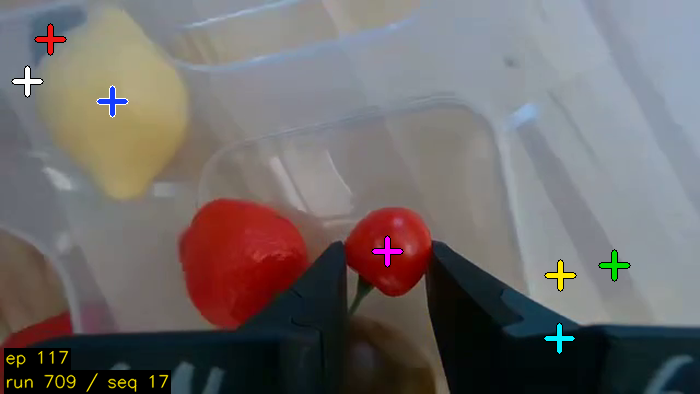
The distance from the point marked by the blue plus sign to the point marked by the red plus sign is 74 mm.
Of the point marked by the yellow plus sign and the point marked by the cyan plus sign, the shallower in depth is the point marked by the cyan plus sign.
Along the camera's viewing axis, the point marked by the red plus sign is 145 mm out.
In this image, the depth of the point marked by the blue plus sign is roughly 106 mm.
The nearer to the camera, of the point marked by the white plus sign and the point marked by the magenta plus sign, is the point marked by the magenta plus sign.
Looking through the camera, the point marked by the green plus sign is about 135 mm away.
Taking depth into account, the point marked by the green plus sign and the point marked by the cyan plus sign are 116 mm apart.
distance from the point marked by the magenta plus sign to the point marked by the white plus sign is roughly 166 mm
